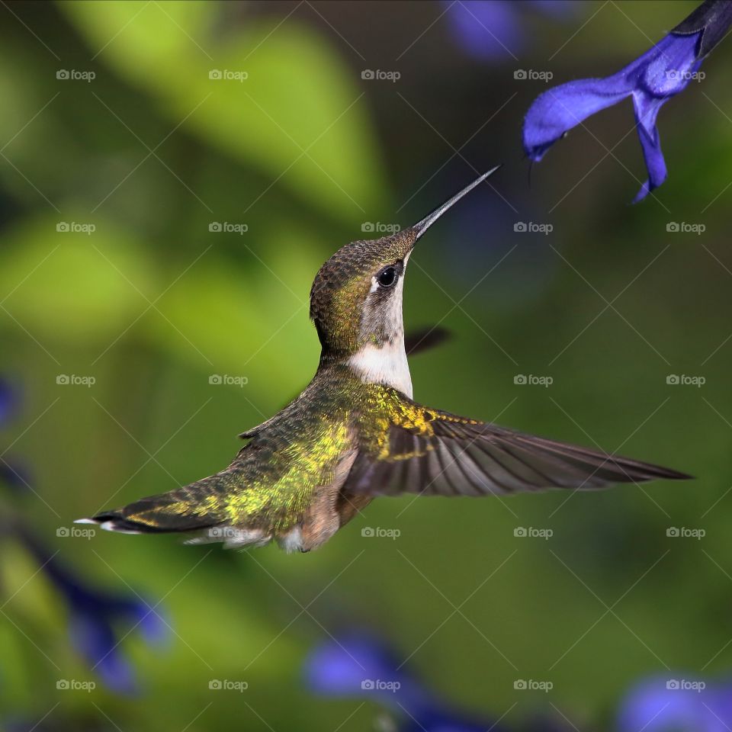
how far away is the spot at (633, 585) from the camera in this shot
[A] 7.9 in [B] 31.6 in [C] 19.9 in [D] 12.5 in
D
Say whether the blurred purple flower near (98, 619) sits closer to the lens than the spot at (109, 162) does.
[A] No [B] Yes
B
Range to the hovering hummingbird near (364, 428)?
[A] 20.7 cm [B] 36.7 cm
A
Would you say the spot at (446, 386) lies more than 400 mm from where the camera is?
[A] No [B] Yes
A
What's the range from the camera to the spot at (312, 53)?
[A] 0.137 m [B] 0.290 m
B
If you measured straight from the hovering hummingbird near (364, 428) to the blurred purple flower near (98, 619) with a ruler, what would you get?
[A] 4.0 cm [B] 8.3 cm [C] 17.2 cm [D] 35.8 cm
B
